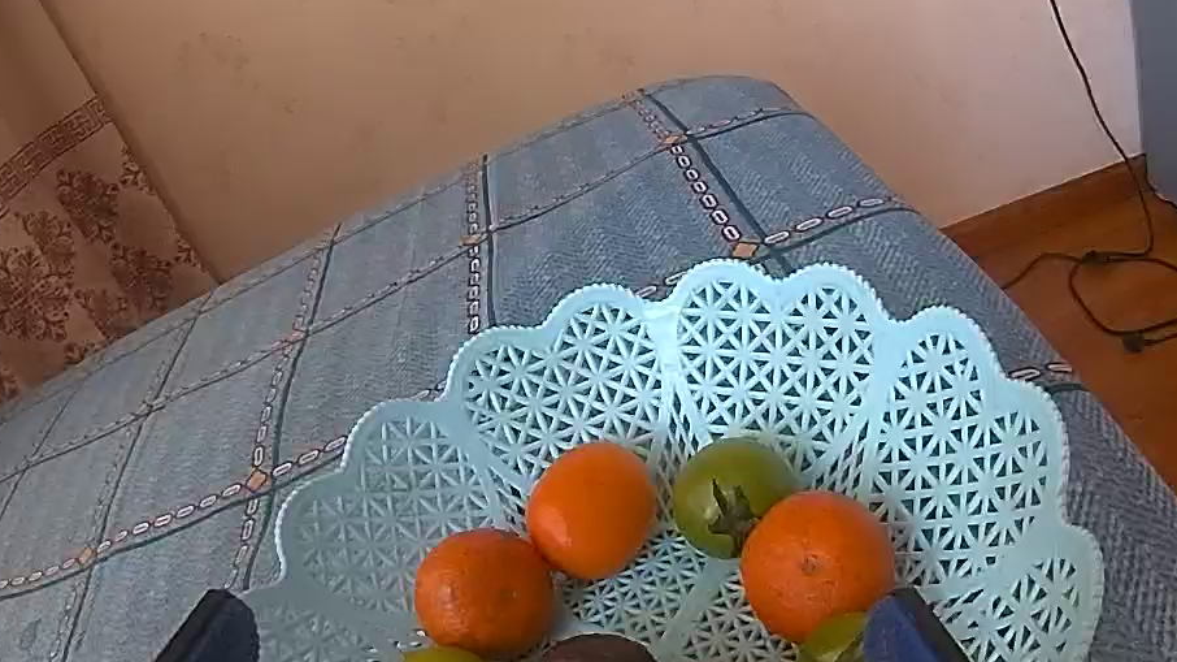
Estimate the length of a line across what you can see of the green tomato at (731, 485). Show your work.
Physical size ≈ 3.4 cm
Edge pixels: (686, 536), (769, 444)
Size in the image = sqrt((769 - 686)^2 + (536 - 444)^2) = 124 px
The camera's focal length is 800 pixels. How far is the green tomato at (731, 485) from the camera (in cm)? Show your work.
Depth = focal length * physical size / size in the image = 800 * 3.4 / 124 = 21.9 cm
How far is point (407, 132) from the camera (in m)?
1.164
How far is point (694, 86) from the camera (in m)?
0.504
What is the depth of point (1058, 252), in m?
1.246
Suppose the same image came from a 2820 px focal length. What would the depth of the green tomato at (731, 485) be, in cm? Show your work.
Depth = focal length * physical size / size in the image = 2820 * 3.4 / 124 = 77.3 cm
